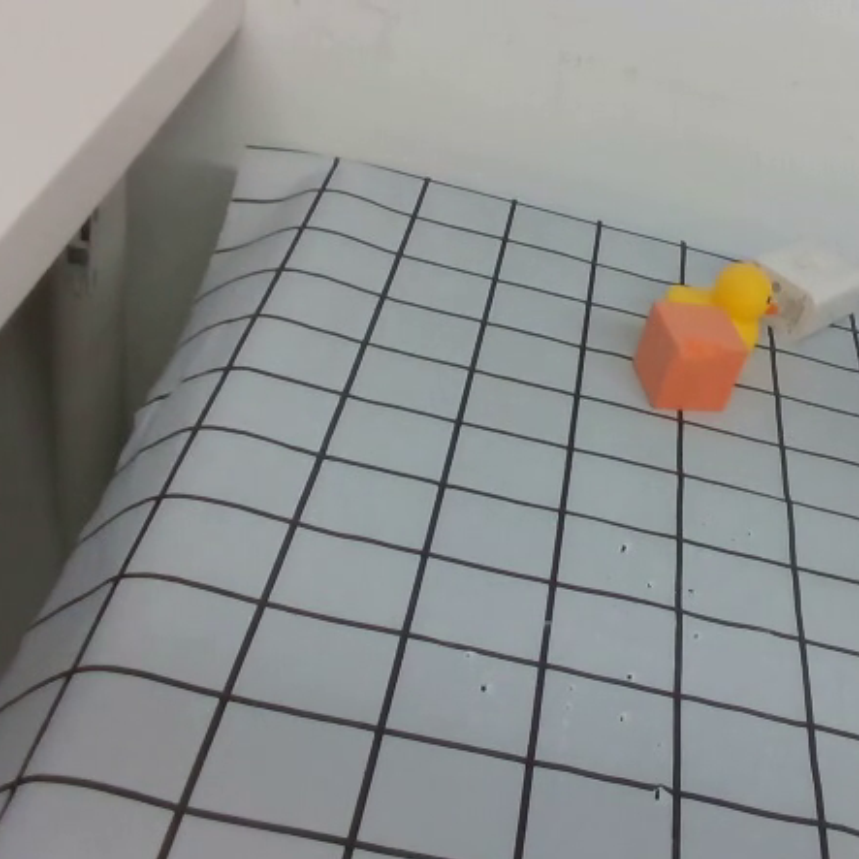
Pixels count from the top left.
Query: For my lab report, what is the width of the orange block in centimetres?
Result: 5 cm
